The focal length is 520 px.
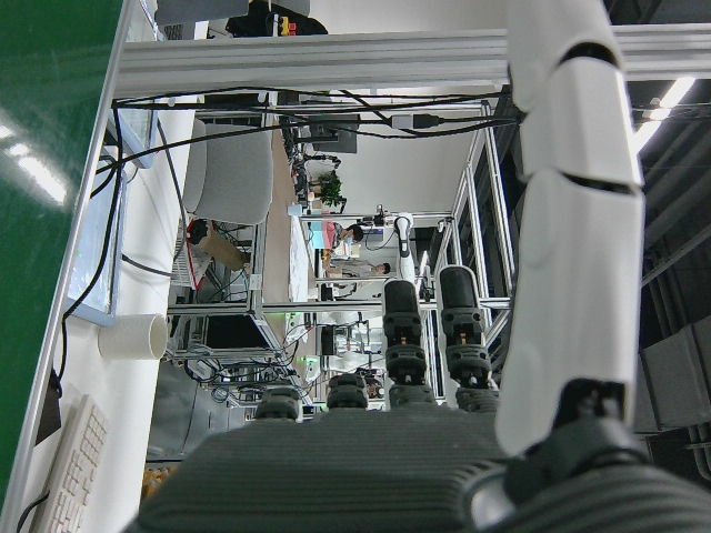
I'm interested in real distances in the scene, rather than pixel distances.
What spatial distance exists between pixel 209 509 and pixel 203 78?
1.783 feet

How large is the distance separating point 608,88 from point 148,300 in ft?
3.795

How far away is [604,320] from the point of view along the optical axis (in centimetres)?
8.7

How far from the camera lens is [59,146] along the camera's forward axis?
1.108 ft

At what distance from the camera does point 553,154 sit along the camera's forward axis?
0.315ft

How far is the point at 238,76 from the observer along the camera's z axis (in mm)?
572

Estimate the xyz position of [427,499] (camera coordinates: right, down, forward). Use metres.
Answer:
(0.011, 0.037, 0.082)

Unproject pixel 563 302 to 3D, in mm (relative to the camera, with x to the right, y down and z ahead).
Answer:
(36, 6, 89)

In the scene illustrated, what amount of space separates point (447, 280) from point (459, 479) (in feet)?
0.633

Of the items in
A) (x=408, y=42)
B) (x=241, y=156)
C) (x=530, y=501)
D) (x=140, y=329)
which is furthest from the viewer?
(x=241, y=156)

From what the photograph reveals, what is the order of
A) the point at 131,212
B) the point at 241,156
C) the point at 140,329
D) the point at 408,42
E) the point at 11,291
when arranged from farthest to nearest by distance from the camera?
the point at 241,156, the point at 131,212, the point at 140,329, the point at 408,42, the point at 11,291

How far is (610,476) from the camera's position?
75 millimetres

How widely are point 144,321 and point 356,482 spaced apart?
37.14 inches

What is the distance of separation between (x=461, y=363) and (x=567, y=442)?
0.494ft

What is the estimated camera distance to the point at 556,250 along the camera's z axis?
0.298 feet

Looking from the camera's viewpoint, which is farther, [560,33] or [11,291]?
[11,291]

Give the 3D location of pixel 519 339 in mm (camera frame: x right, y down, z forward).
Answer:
(31, 13, 98)

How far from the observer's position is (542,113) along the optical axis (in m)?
0.101

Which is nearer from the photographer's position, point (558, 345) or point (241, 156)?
point (558, 345)

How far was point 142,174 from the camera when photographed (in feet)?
3.692

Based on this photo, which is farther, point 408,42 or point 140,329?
point 140,329

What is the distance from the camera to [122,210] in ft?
3.220

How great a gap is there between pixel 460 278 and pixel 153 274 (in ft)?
3.407
